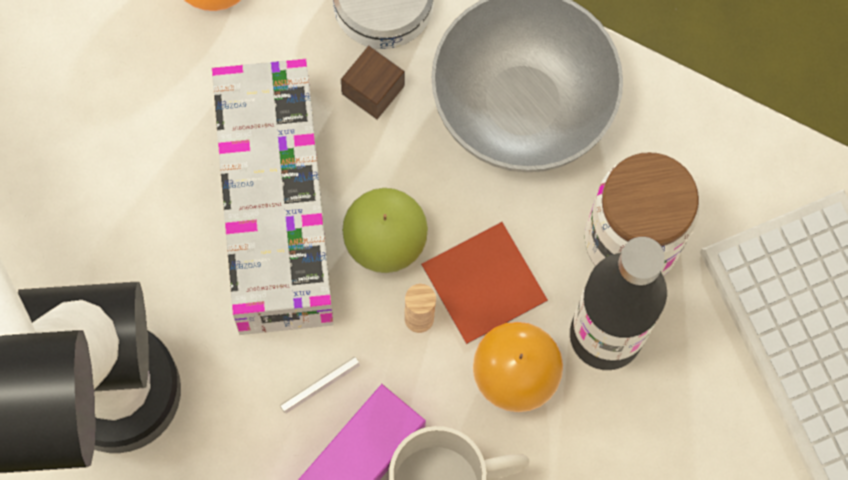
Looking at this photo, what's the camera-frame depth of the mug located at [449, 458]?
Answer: It's about 1.52 m away.
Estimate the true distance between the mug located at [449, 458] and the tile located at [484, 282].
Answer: The distance is about 0.15 m.
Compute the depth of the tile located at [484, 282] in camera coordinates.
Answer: 1.56 m from the camera.
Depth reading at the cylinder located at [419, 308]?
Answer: Around 1.49 m.
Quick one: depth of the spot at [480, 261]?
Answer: 1.56 m, roughly.
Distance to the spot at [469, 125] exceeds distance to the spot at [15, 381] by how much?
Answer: Something like 0.57 m.
